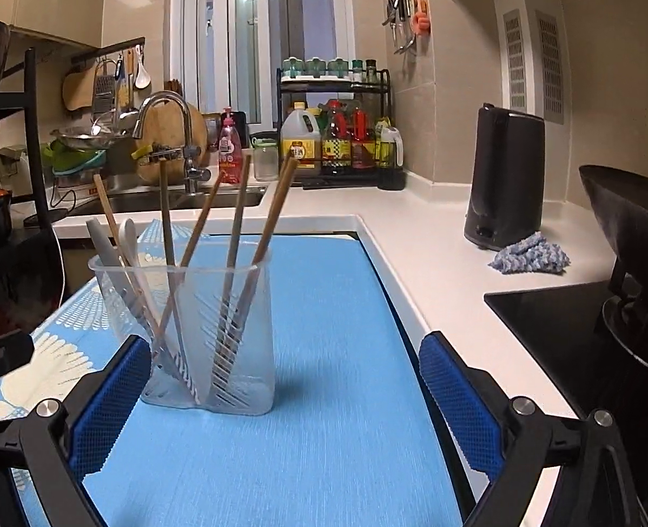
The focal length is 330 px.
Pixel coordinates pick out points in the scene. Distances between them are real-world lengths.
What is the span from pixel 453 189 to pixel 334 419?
2.381 feet

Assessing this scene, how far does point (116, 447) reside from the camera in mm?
218

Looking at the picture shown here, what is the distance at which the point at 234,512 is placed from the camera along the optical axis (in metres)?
0.19

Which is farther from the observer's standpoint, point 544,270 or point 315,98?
point 315,98

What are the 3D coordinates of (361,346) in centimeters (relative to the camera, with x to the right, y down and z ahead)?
(4.6, 9.9, 39.0)

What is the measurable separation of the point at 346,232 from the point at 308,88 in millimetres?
617

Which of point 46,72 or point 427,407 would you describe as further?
point 46,72

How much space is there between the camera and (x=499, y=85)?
2.385 ft

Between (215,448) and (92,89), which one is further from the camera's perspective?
(92,89)

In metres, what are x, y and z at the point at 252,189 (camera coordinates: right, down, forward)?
(-0.247, -0.259, 1.125)

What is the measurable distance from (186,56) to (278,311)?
1276 millimetres

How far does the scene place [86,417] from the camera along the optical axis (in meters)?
0.06

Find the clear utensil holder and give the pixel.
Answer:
(203, 325)

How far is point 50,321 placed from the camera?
1.141ft

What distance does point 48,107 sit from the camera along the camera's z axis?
0.91 m

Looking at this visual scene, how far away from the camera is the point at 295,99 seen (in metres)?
1.09

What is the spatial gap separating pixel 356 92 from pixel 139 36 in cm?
92.5

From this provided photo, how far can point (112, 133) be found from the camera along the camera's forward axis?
98.5cm
